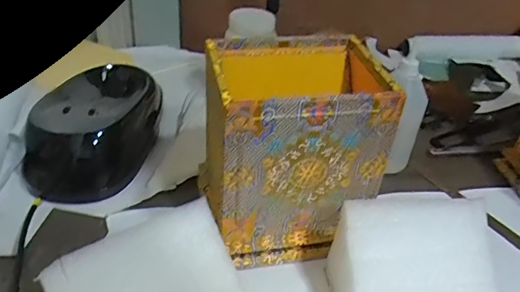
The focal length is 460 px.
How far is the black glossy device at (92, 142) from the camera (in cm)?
68.4
